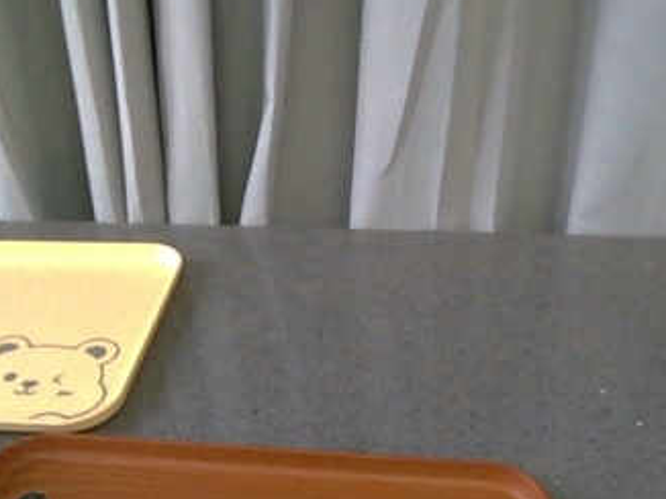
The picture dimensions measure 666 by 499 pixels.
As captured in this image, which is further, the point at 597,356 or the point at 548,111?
the point at 548,111

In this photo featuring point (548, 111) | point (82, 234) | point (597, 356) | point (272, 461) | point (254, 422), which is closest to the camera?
point (272, 461)

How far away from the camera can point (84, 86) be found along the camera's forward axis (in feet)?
2.17

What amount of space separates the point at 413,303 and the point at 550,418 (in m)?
0.15

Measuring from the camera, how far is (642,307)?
0.59 meters

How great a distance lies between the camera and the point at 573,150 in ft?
2.18

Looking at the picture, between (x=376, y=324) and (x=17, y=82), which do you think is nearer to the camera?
(x=376, y=324)

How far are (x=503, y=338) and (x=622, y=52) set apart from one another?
22.6cm

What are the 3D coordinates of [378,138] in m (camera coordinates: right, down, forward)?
(0.036, -0.086, 0.657)

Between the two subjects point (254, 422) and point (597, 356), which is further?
point (597, 356)

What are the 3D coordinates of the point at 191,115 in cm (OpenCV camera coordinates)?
(-11.5, -10.7, 67.1)

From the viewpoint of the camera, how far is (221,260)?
2.156ft

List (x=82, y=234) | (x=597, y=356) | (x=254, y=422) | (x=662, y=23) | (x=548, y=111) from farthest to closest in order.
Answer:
(x=82, y=234), (x=548, y=111), (x=662, y=23), (x=597, y=356), (x=254, y=422)

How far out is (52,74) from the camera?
0.69 meters

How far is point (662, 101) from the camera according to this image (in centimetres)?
61.0

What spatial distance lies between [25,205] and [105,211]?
7.4 centimetres

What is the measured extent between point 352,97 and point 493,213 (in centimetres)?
15.0

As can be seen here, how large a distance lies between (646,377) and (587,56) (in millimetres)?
251

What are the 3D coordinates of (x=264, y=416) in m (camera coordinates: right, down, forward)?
(-0.041, 0.101, 0.484)

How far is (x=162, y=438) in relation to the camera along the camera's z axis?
0.46m

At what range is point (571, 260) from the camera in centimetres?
65.5

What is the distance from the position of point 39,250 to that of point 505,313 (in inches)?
14.63

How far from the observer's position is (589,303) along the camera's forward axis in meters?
0.60
